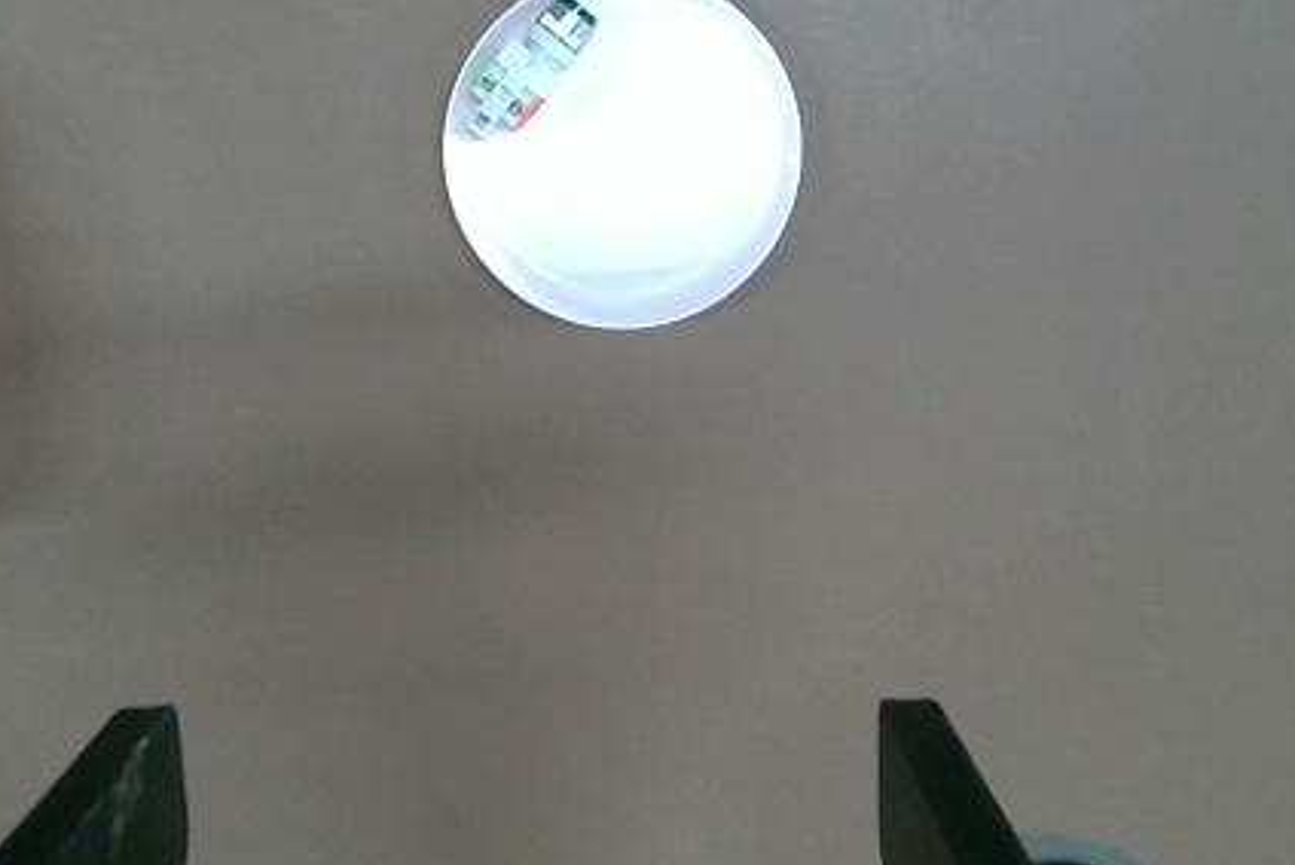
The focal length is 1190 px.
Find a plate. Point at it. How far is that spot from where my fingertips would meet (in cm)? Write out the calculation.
Where the fingertips would meet: at (531, 726), depth ≈ 16.4 cm
Plate: at (639, 191), depth ≈ 62.5 cm
Forward = object depth − fingertip depth = 62.5 − 16.4 = 46.1 cm
Right of the fingertips ≈ 2.7 cm
Down from the fingertips ≈ -11.5 cm
Total distance = √(forward² + right² + down²) = √(46.1² + 2.7² + (-11.5)²) = 47.6 cm
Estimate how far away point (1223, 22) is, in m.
0.608
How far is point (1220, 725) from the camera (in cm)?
66.4
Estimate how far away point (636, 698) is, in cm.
67.1
